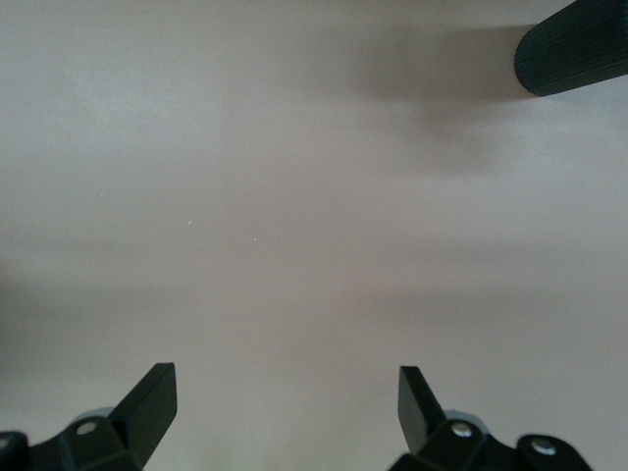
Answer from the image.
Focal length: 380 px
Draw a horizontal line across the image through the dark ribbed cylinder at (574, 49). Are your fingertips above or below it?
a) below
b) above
a
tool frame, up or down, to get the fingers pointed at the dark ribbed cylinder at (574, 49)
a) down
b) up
b
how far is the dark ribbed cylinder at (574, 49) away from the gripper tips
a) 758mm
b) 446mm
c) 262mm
b
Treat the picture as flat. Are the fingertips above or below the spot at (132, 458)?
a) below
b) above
b
